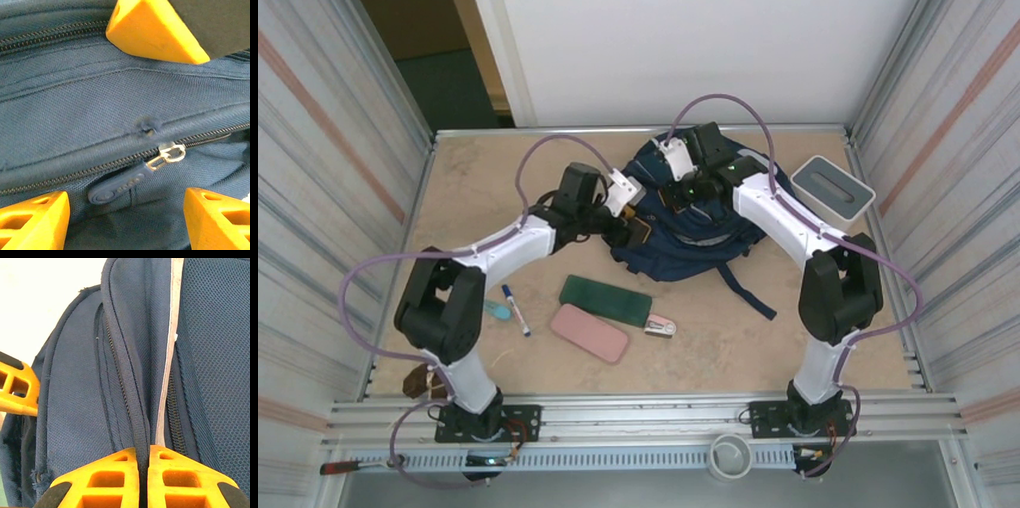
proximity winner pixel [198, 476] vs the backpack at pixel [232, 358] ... Pixel [198, 476]
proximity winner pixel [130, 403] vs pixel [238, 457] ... Pixel [130, 403]
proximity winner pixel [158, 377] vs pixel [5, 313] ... Pixel [158, 377]
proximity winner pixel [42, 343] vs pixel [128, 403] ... Pixel [128, 403]
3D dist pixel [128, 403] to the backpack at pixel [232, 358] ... 0.10 meters
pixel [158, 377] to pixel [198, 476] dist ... 0.06 meters
